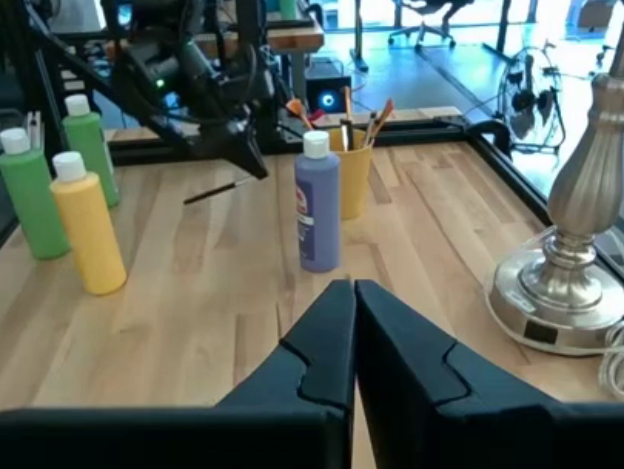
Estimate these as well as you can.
The point at [348, 77] sits 2148 millimetres from the camera.
Out of the point at [332, 210] and the point at [322, 309], closest to the camera is the point at [322, 309].
The depth of the point at [532, 190] is 716 millimetres.
Ranking the point at [395, 318] and the point at [225, 329] by depth, the farther comes out as the point at [225, 329].
The 3D distance between the point at [199, 76] and the point at [348, 77] comes to 1657 millimetres.
The distance separating the point at [322, 309] and the point at [395, 318] is roughly 13 millimetres.
The distance between the lens and the point at [199, 76] is 592 millimetres.
